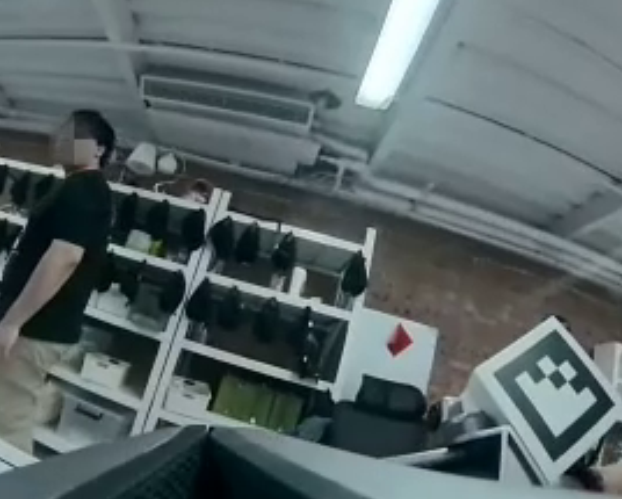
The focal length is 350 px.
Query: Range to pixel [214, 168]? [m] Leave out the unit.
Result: 3.02
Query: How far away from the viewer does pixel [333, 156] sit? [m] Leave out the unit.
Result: 2.80
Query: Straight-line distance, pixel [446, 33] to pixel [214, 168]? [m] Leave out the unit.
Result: 2.08
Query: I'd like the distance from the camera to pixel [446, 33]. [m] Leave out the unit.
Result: 1.72
